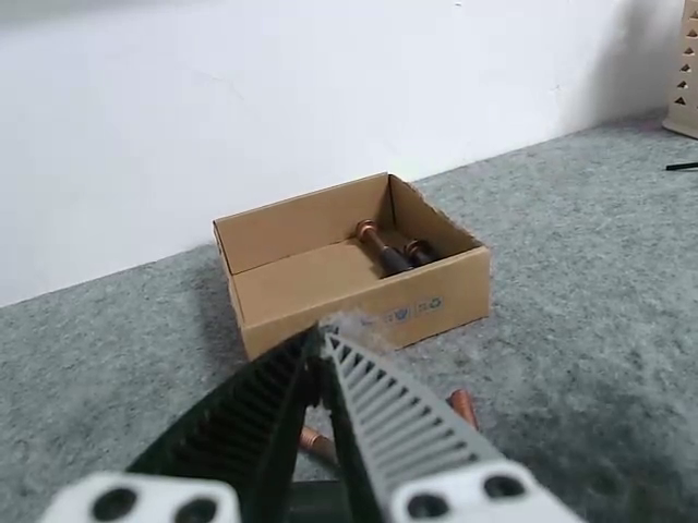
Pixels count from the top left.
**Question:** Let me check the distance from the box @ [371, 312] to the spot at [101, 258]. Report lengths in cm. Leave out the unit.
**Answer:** 28.8

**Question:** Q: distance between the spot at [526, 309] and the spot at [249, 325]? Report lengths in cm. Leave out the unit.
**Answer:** 17.6

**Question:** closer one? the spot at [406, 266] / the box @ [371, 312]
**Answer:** box @ [371, 312]

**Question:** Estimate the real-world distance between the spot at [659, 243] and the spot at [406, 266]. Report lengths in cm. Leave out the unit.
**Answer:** 18.2

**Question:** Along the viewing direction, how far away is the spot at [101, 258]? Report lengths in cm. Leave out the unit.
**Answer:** 44.3

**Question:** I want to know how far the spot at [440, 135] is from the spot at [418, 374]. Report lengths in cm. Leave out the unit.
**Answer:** 30.0

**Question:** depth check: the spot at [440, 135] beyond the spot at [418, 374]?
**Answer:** yes

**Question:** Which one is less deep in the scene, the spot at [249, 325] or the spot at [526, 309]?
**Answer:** spot at [249, 325]

